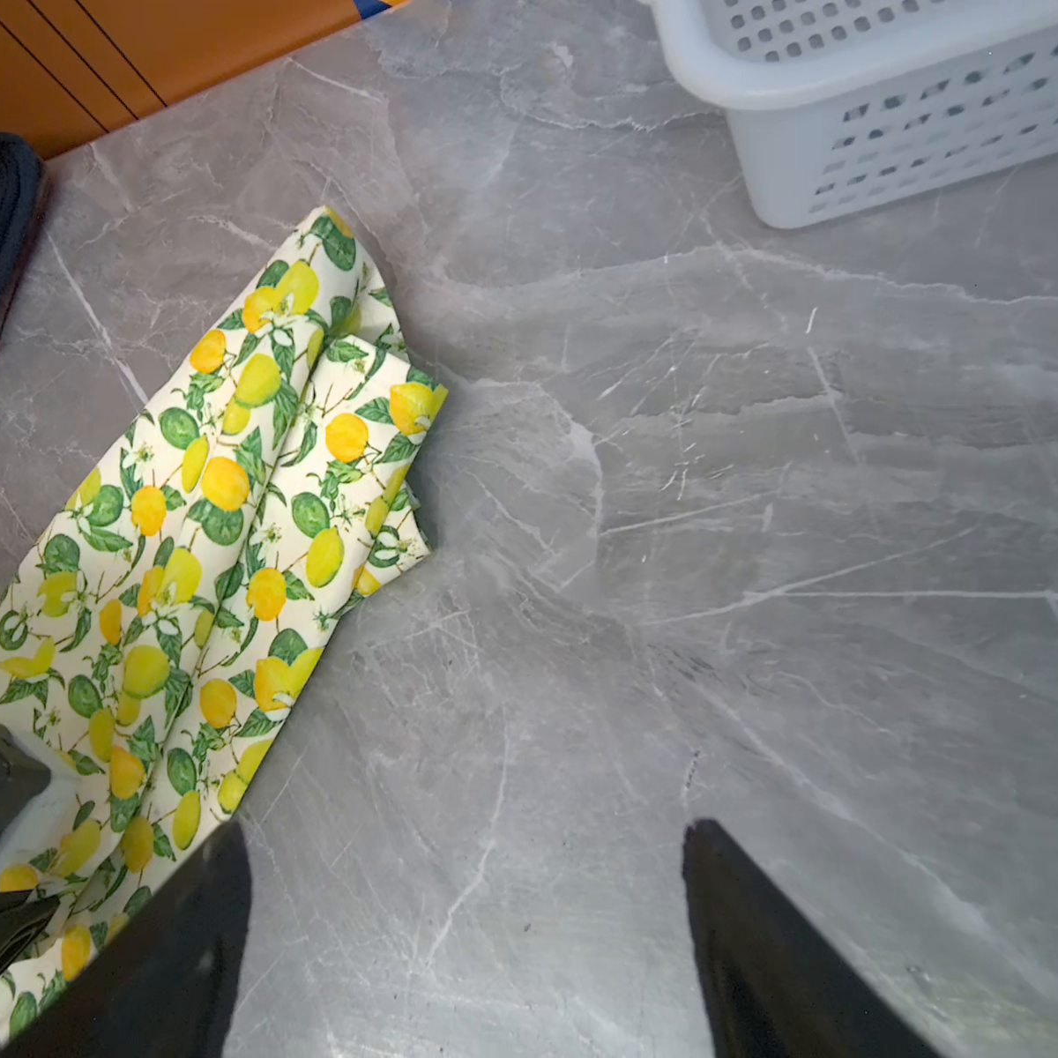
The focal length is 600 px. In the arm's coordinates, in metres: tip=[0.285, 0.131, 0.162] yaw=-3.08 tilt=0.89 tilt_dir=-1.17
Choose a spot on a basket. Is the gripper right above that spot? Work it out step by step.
Basket: at (852, 122)
Spot straight below the gripper: (609, 789)
Offset right in the image ≈ 0.106 m
Offset up in the image ≈ 0.189 m
Image right, in the arm's axes = (cos(yaw), sin(yaw)) = (cos(-3.08), sin(-3.08)) = (-0.998, -0.062)
Image up, in the arm's axes = (-sin(yaw), cos(yaw)) = (0.062, -0.998)
Move = offset right × image right + offset up × image up = 0.106 × (-0.998, -0.062) + 0.189 × (0.062, -0.998) = (-0.094, -0.195) m
Goal = tip + move = (0.285, 0.131) + (-0.094, -0.195) = (0.191, -0.064) m
Length of the move = √((-0.094)² + (-0.195)²) = 0.216 m
Lined up (within 0.02 m)? 0.216 ≥ 0.02, so no
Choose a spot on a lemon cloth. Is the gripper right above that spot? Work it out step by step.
Lemon cloth: at (234, 526)
Spot straight below the gripper: (609, 789)
Offset right in the image ≈ -0.156 m
Offset up in the image ≈ 0.106 m
Image right, in the arm's axes = (cos(yaw), sin(yaw)) = (cos(-3.08), sin(-3.08)) = (-0.998, -0.062)
Image up, in the arm's axes = (-sin(yaw), cos(yaw)) = (0.062, -0.998)
Move = offset right × image right + offset up × image up = -0.156 × (-0.998, -0.062) + 0.106 × (0.062, -0.998) = (0.162, -0.096) m
Goal = tip + move = (0.285, 0.131) + (0.162, -0.096) = (0.447, 0.035) m
Length of the move = √(0.162² + (-0.096)²) = 0.188 m
Lined up (within 0.02 m)? 0.188 ≥ 0.02, so no
